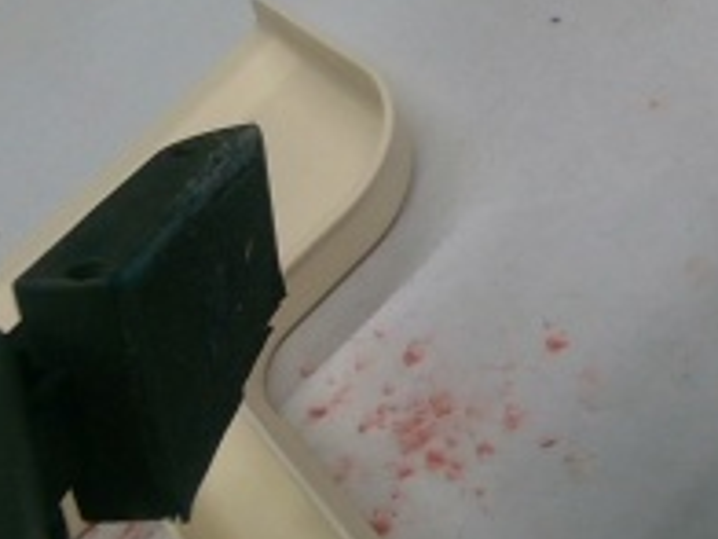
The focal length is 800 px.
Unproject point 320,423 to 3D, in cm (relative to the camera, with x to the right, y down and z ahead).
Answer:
(-0.7, 3.3, 17.9)

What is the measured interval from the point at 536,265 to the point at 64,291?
114 mm

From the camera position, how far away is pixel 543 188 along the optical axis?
0.183m

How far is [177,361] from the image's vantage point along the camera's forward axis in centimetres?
8.9

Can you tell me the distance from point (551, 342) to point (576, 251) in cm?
2.2

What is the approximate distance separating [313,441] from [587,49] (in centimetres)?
11.9

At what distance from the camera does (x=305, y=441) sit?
0.587 ft

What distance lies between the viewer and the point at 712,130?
170 millimetres

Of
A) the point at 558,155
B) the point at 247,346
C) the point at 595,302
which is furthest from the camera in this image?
the point at 558,155

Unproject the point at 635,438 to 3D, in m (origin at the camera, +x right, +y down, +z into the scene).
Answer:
(0.052, 0.032, 0.145)

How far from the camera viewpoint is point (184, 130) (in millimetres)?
251

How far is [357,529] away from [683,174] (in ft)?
0.332

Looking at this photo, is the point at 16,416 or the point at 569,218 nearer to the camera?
the point at 16,416

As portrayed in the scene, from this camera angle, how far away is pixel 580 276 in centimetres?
16.7

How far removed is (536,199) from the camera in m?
0.183

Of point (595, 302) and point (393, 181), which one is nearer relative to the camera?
point (595, 302)

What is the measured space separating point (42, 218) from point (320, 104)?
0.313ft

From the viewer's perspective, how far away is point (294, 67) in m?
0.240

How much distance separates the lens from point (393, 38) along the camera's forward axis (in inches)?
9.26

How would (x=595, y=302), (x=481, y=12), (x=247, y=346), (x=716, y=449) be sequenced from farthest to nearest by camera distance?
(x=481, y=12) > (x=595, y=302) > (x=716, y=449) > (x=247, y=346)

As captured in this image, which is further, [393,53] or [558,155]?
[393,53]

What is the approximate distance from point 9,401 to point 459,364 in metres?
0.109

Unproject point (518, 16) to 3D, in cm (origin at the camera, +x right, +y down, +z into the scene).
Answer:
(4.5, -7.1, 21.6)
